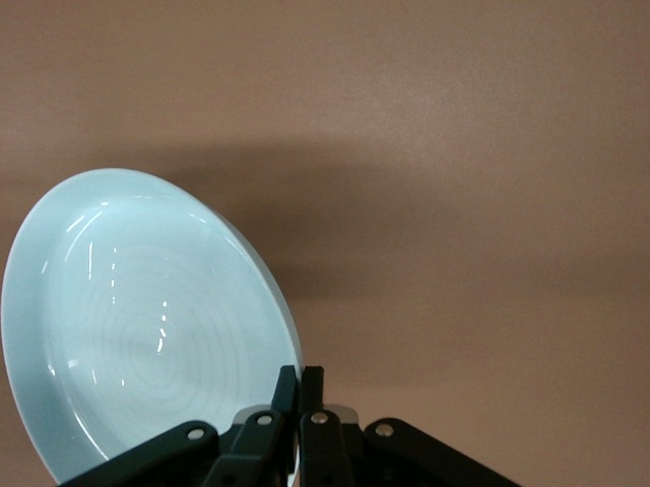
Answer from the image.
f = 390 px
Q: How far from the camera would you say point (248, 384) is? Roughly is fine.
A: 17 centimetres
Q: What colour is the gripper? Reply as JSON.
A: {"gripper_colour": "black"}
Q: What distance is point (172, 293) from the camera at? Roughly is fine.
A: 17 centimetres
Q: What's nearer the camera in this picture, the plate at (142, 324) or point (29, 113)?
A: The plate at (142, 324)
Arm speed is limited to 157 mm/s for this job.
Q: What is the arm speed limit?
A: 157 mm/s
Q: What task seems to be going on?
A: Gripping or moving a plate
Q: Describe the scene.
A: A black two-fingered gripper is closed at the rim of a shiny, pale bluish-white round plate. The plate is on the left, and a soft shadow falls on the plain brown surface behind it. Nothing else is in view.
